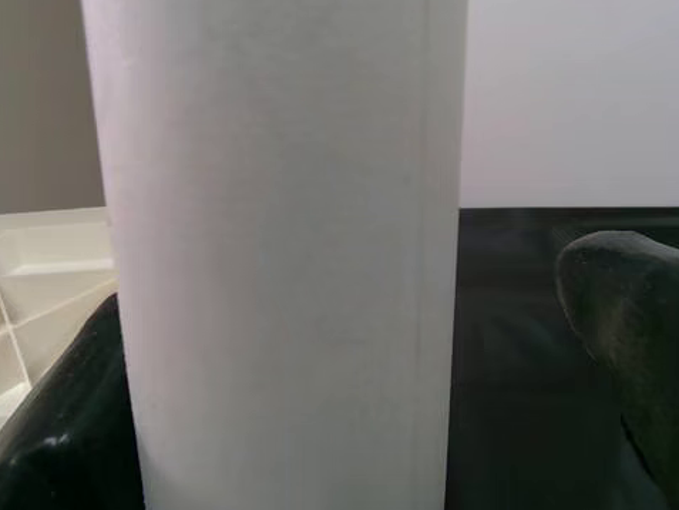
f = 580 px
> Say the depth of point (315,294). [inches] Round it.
2 in.
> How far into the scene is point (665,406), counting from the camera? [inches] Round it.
3 in.
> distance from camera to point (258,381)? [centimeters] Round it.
6 cm.
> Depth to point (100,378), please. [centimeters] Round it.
6 cm.
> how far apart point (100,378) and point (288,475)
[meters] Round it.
0.02 m.
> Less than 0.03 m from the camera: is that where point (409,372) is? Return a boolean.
False
